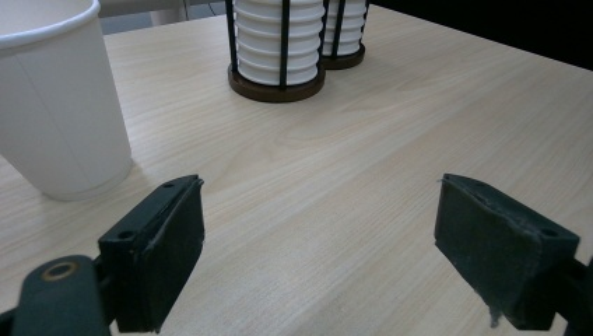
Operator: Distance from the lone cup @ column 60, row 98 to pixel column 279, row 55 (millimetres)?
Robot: approx. 175 mm
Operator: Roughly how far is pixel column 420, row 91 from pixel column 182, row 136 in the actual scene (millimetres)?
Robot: approx. 256 mm
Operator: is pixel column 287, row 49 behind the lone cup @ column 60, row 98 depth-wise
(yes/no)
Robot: yes
